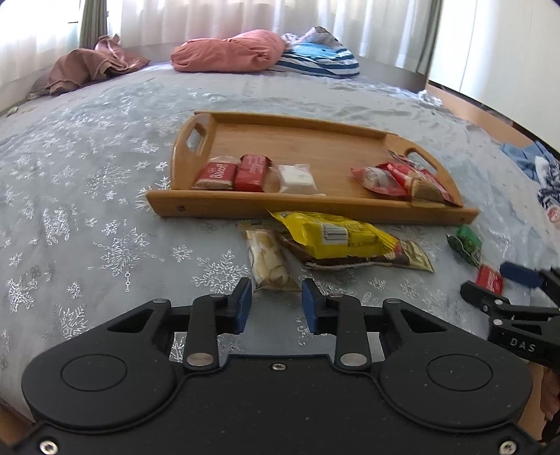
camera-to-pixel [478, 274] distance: 20.0 cm
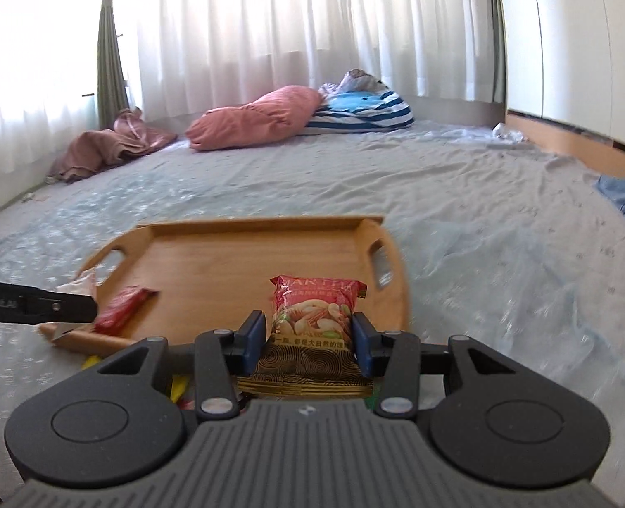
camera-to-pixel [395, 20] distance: 124.4 cm
